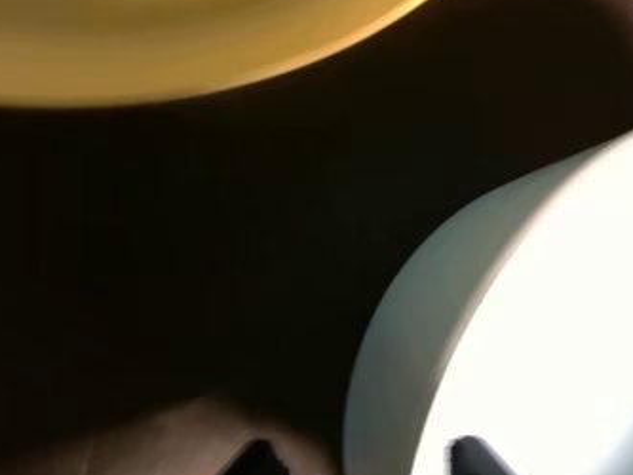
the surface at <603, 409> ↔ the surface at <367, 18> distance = 10.0 cm
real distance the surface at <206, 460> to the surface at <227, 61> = 7.0 cm
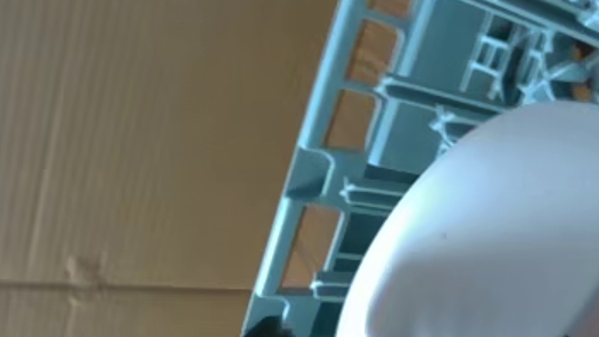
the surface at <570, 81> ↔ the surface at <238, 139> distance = 32.1 cm
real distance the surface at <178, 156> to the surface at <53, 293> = 16.0 cm
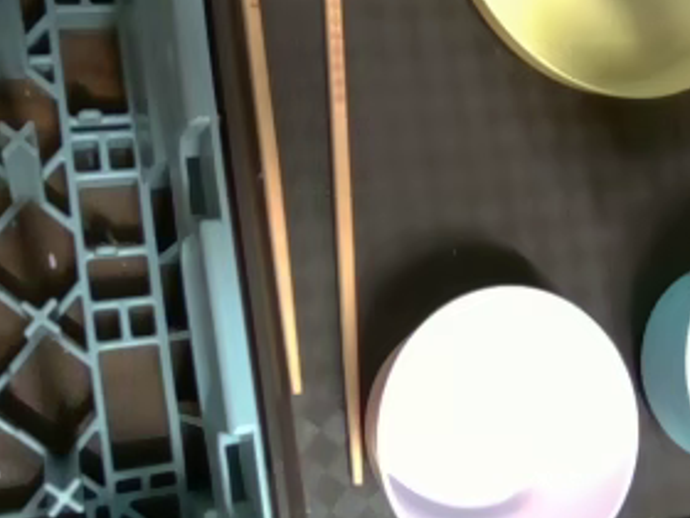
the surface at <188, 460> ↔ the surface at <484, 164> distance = 19.3 cm
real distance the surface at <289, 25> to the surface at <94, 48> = 8.6 cm
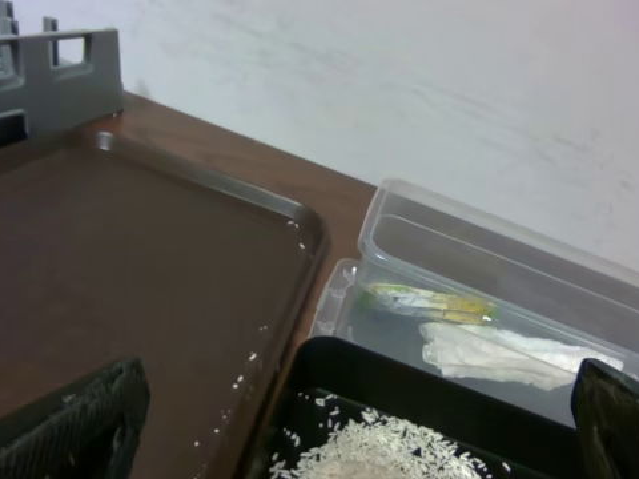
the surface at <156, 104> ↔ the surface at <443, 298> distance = 49.6 cm
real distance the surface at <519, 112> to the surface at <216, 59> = 40.4 cm
